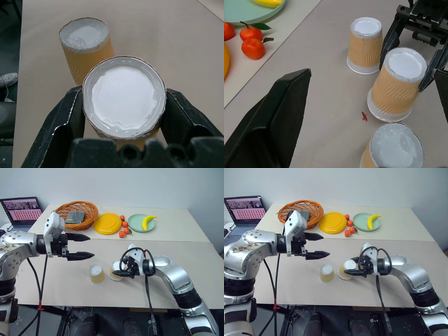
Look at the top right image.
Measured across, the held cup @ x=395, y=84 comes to 5 cm.
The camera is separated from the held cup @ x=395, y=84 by 22 cm.
